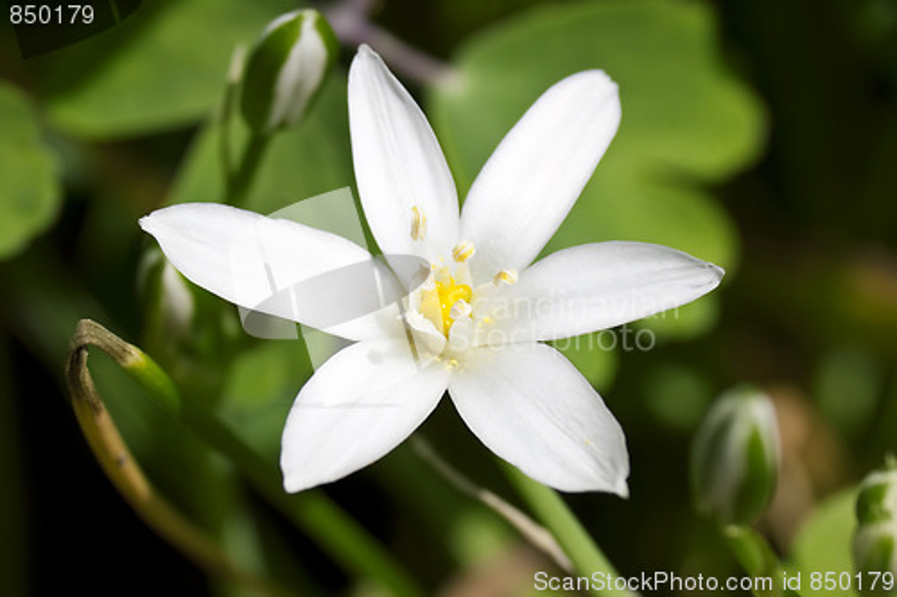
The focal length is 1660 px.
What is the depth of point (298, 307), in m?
0.118
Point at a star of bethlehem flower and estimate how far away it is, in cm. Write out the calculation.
Location: (452, 289)
Edge pixels: (173, 262), (711, 289)
Size in the image = √((711 - 173)² + (289 - 262)²) = 539 px
Actual size ≈ 3.9 cm
Depth = focal length · actual size / size in the image = 1660 · 3.9 / 539 = 12.0 cm
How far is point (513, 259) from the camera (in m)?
0.128
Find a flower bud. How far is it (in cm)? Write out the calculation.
Location: (736, 458)
Edge pixels: (725, 522), (747, 388)
Size in the image = √((747 - 725)² + (522 - 388)²) = 136 px
Actual size ≈ 1.0 cm
Depth = focal length · actual size / size in the image = 1660 · 1.0 / 136 = 12.2 cm
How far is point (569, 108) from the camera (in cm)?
12.7
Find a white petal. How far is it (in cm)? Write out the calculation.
Location: (278, 268)
Edge pixels: (140, 219), (397, 311)
Size in the image = √((397 - 140)² + (311 - 219)²) = 273 px
Actual size ≈ 1.9 cm
Depth = focal length · actual size / size in the image = 1660 · 1.9 / 273 = 11.6 cm
